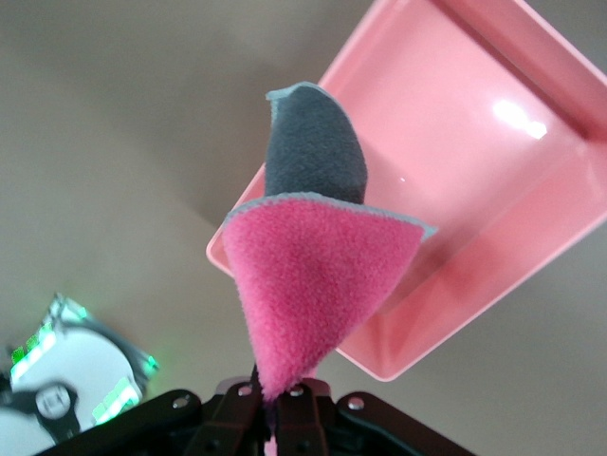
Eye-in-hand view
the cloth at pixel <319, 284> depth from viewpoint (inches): 6
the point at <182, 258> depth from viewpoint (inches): 20
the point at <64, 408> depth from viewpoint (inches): 20
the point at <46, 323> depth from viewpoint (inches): 23
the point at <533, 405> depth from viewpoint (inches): 19
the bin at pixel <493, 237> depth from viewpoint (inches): 15
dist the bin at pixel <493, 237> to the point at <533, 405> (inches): 11
